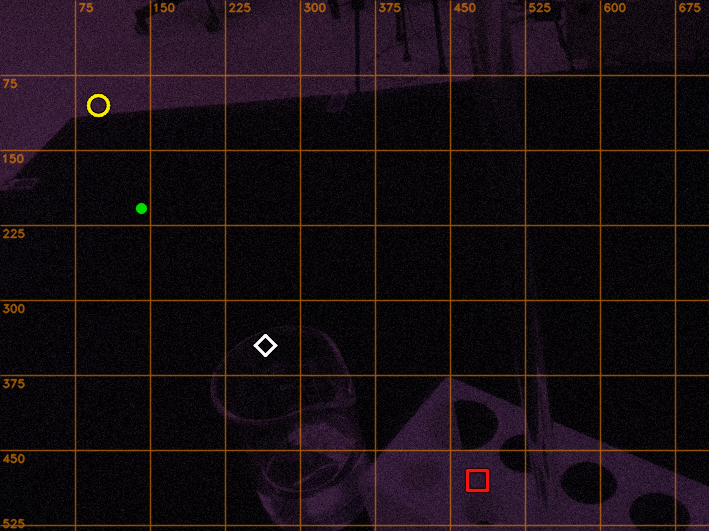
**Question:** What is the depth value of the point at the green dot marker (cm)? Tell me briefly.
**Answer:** About 74.5 centimetres from the camera.

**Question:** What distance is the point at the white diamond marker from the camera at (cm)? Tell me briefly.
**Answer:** Roughly 41.7 centimetres from the viewpoint.

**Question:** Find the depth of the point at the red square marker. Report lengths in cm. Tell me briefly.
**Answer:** Looks like 32.6 centimetres.

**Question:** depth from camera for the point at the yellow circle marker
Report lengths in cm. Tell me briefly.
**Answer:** Roughly 291.7 centimetres from the viewpoint.

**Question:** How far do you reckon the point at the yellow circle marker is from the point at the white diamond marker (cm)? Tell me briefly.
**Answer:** Straight line: 274.0 centimetres.

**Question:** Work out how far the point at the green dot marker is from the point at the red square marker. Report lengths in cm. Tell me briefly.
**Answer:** ~51.3 centimetres

